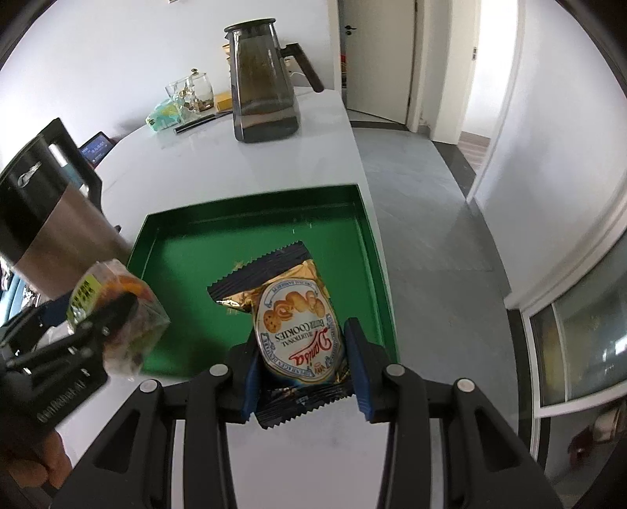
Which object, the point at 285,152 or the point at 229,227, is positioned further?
the point at 285,152

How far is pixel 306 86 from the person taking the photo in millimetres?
626

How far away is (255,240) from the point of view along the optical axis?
0.285 metres

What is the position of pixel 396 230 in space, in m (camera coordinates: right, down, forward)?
(0.490, -0.170, 1.239)

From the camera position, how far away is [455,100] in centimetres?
138.9

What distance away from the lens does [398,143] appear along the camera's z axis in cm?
174.4

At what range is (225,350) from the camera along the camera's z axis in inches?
8.53

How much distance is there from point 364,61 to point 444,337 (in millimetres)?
2235

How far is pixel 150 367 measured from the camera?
208 mm

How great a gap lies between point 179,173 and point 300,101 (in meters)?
0.369

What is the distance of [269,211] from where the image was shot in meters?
0.306

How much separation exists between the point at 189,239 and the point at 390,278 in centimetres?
97.1

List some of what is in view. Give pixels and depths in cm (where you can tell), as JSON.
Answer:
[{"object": "cookie packet", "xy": [298, 324], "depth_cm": 9.8}, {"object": "green tray", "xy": [250, 219], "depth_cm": 30.3}, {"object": "white counter", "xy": [243, 164], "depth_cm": 38.7}, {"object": "glass pitcher", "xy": [262, 85]}]

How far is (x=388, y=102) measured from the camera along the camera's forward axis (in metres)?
1.833

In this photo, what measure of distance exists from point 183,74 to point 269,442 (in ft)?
3.423

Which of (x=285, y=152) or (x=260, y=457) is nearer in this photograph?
(x=260, y=457)

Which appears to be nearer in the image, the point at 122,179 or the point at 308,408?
the point at 308,408

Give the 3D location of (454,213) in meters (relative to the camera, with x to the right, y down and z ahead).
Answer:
(0.931, -0.302, 1.283)
